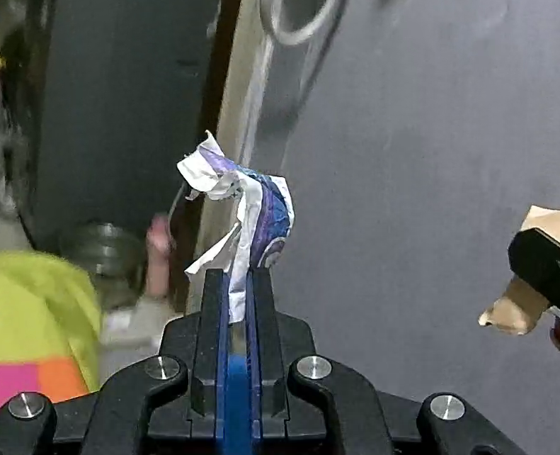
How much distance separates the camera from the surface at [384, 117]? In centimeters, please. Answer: approx. 72.5 centimeters
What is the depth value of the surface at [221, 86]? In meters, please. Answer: approx. 0.878 meters
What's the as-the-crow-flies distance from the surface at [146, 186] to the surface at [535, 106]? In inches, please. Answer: approx. 40.0 inches
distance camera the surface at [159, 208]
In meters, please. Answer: approx. 1.257 meters
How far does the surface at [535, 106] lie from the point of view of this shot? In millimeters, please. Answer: approx. 505 millimeters
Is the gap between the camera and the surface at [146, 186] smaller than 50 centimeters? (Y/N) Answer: N
